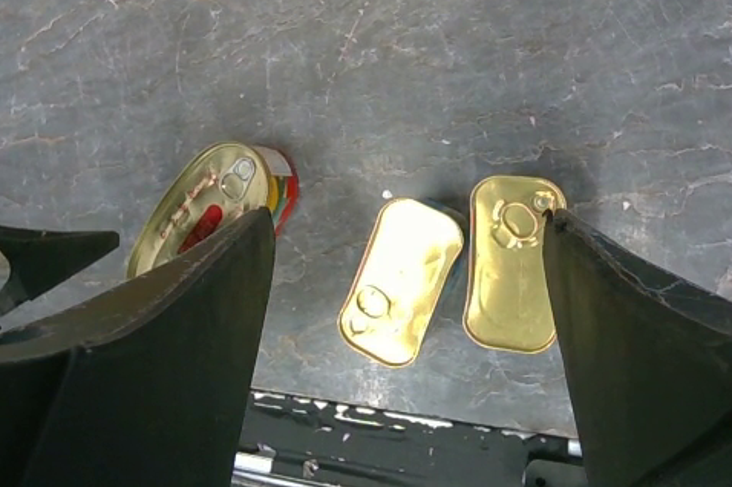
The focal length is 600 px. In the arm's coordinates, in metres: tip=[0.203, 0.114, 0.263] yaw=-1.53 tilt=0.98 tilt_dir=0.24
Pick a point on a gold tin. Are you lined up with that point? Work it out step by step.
Gold tin: pixel (507, 310)
Going straight down, the gripper lands at: (510, 211)
Error right in the image ≈ -0.002 m
Error up in the image ≈ -0.057 m
Image right, in the arm's axes = (cos(yaw), sin(yaw)) = (cos(-1.53), sin(-1.53)) = (0.041, -0.999)
Image up, in the arm's axes = (-sin(yaw), cos(yaw)) = (0.999, 0.041)
Move = error right · image right + error up · image up = -0.002 · (0.041, -0.999) + (-0.057) · (0.999, 0.041) = (-0.057, 0.000) m
New position = tip + move = (0.203, 0.114) + (-0.057, 0.000) = (0.146, 0.114) m
Distance to move = √((-0.057)² + 0.000²) = 0.057 m
Lined up (within 0.02 m)? 0.057 ≥ 0.02, so no
